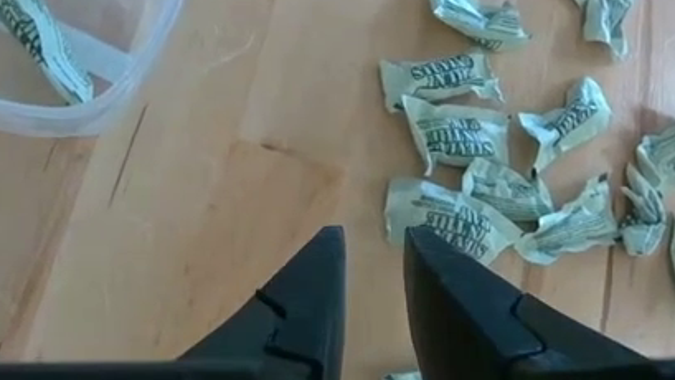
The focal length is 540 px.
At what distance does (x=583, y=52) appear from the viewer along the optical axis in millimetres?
260

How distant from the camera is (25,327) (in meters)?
0.171

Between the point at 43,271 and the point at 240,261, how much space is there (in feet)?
0.209

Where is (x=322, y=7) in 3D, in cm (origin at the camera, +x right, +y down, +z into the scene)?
(-0.6, -7.5, 21.9)

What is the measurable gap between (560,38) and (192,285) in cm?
20.1

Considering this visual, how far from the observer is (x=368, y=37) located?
0.735ft

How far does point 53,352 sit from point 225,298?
56mm

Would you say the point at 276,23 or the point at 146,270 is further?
the point at 276,23

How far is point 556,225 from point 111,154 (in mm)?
180

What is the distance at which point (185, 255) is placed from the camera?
0.622ft

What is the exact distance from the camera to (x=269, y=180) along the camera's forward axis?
0.203m

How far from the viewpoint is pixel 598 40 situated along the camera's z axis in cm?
25.8

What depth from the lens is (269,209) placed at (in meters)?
0.201

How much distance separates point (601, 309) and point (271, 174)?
0.518 feet

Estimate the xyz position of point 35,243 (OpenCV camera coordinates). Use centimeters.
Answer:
(-9.9, 1.7, 17.5)

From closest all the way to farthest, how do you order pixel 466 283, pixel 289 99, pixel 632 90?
pixel 466 283, pixel 289 99, pixel 632 90

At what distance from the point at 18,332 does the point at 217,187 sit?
0.254 feet

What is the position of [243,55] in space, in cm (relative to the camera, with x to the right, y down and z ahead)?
(-3.6, -5.2, 20.6)

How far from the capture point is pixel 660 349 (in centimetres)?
24.7

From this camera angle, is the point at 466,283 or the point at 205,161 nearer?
the point at 466,283

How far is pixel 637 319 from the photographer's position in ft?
0.807

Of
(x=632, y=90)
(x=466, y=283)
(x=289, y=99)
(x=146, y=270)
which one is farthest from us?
(x=632, y=90)

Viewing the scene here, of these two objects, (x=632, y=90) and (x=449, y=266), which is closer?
(x=449, y=266)
